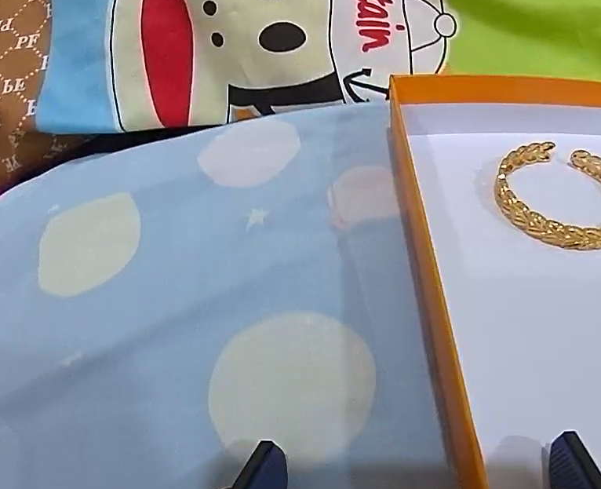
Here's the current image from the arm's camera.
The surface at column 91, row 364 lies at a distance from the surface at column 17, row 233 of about 10.5 cm.
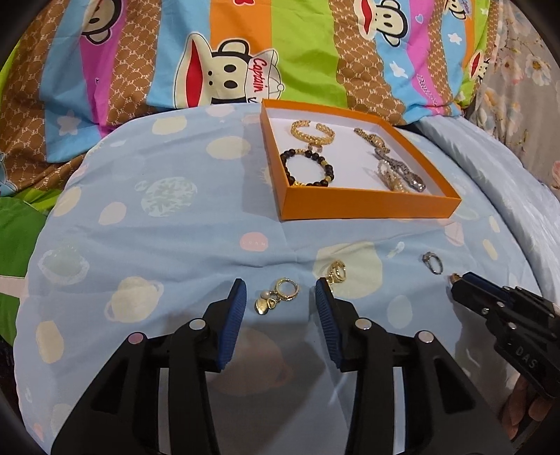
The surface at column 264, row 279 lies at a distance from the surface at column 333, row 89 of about 42.0 cm.
